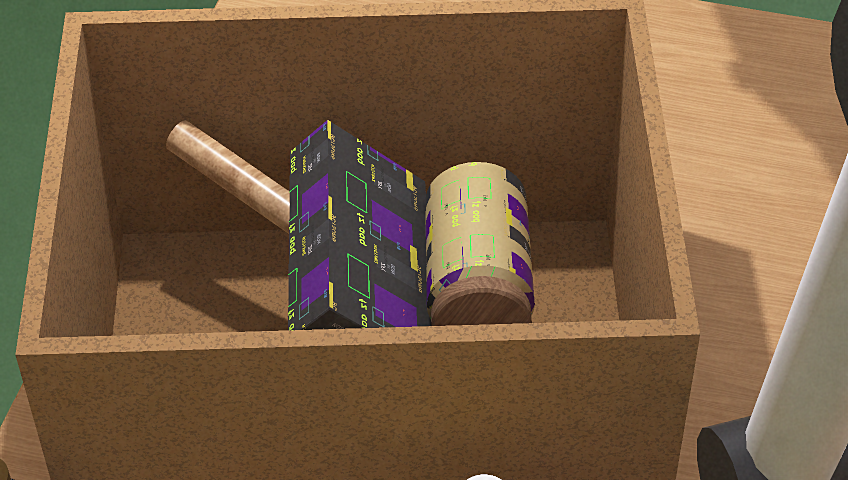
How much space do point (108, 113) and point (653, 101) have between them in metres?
0.40

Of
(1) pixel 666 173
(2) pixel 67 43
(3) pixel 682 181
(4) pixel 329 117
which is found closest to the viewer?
(1) pixel 666 173

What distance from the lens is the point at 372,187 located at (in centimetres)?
124.8

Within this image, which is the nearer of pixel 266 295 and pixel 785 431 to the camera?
pixel 785 431

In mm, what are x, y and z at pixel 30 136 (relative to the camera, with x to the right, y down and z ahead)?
(-562, -148, 2610)

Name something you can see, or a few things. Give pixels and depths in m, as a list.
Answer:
- box [354, 237]: 1.199 m

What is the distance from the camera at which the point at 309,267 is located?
1.18 m

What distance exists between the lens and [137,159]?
1.36m

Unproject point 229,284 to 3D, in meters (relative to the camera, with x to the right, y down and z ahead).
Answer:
(-0.147, 0.034, 1.383)

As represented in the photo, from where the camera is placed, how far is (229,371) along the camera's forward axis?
1083mm

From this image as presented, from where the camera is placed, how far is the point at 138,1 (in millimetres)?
2802

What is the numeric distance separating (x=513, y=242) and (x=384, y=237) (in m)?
0.09

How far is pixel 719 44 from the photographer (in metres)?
1.56

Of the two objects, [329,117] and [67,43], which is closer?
[67,43]

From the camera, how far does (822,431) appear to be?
0.96 metres

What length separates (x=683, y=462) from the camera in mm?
1276

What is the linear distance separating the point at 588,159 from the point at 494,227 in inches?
7.44

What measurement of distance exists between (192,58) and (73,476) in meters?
0.31
